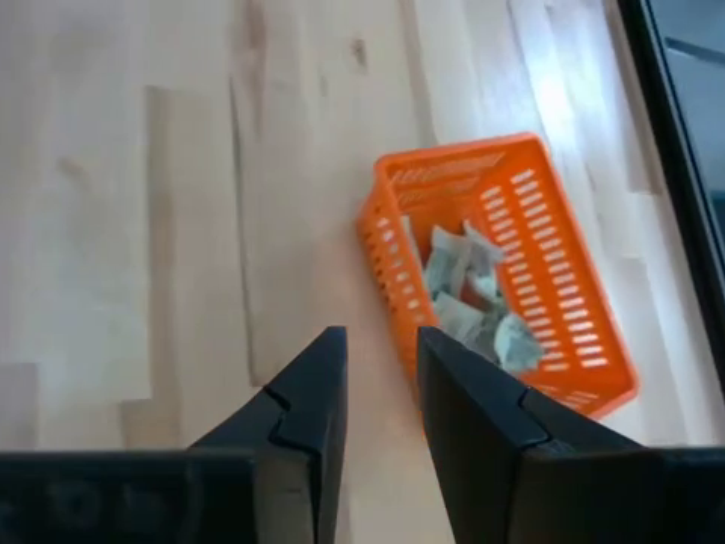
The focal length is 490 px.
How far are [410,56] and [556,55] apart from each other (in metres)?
0.144

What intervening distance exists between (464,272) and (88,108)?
21.3 centimetres

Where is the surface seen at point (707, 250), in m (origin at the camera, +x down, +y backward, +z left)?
(-0.017, -0.394, -0.271)

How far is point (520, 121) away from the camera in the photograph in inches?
14.10

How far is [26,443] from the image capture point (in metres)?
0.190

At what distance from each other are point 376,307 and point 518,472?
0.679ft

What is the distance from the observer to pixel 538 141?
274 millimetres

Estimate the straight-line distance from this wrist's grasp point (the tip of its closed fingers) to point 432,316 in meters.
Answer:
0.115

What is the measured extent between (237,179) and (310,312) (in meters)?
0.079

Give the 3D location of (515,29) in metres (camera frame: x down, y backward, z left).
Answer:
(-0.187, -0.380, -0.118)

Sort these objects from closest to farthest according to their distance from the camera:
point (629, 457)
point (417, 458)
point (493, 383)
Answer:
point (629, 457) < point (493, 383) < point (417, 458)

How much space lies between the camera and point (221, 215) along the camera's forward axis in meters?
0.246

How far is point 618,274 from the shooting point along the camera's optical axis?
36.3 cm

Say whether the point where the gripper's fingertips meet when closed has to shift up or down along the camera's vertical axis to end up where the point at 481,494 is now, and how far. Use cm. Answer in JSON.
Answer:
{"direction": "down", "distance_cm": 1.7}

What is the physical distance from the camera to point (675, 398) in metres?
0.357

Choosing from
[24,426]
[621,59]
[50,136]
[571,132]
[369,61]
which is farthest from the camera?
[621,59]

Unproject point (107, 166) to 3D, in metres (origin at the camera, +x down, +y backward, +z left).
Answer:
(-0.050, -0.228, 0.120)

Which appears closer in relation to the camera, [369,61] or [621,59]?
[369,61]

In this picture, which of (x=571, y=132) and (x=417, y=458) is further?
(x=571, y=132)

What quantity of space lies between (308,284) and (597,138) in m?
0.274

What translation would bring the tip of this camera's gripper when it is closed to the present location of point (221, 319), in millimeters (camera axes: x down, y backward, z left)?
(5, -125, 74)

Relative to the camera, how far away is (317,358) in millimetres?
88

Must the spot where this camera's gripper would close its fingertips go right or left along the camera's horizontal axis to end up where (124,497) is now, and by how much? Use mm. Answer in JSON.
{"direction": "left", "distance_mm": 24}

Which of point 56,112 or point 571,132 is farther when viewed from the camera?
point 571,132

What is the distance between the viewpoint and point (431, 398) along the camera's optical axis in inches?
3.94

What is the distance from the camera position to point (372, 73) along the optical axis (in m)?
0.310

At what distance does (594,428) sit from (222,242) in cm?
20.7
